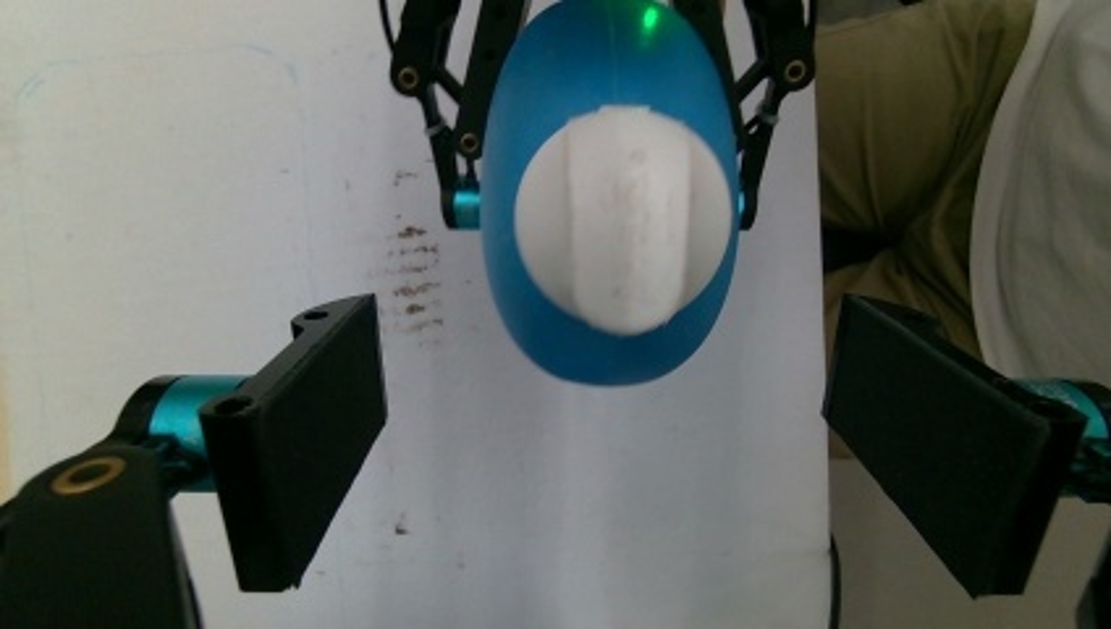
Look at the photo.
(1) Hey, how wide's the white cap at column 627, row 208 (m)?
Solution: Close to 0.033 meters.
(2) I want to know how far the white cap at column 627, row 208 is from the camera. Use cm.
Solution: Estimated at 7.9 centimeters.
